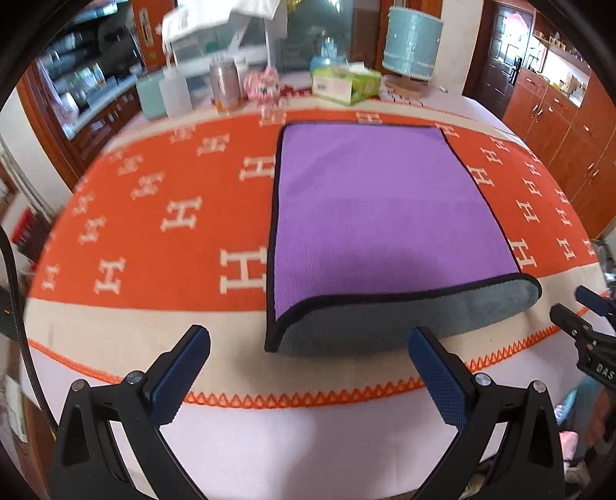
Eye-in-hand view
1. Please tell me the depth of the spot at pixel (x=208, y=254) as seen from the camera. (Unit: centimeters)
22.2 centimeters
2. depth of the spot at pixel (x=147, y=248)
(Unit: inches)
8.9 inches
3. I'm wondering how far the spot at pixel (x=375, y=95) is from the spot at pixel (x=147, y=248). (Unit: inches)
21.4 inches
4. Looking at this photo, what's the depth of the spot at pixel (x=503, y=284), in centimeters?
17.5 centimeters
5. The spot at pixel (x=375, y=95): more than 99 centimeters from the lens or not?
no
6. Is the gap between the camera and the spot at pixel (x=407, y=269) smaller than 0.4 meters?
yes
